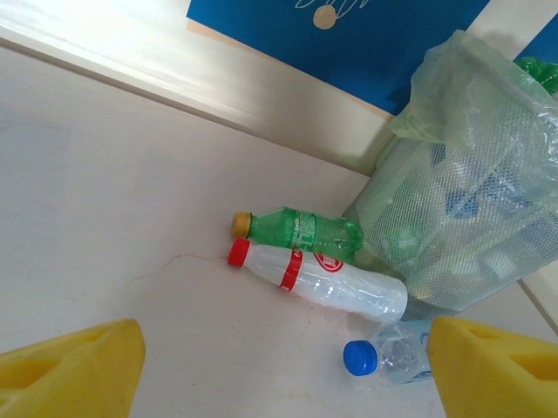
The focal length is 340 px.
(1) Reading the picture upward from its lower edge, which comes last, the blue cap at (359,358) or the red cap at (238,252)?
Solution: the red cap
(2) An arrow drawn on the photo from the yellowish cap at (241,225) to the blue cap at (359,358) points which way horizontally, left or right?
Solution: right
(3) If the wrist camera rolled 180 degrees about its lens axis, on which side of the yellowish cap at (241,225) would the blue cap at (359,358) appear, right or left?
Solution: left
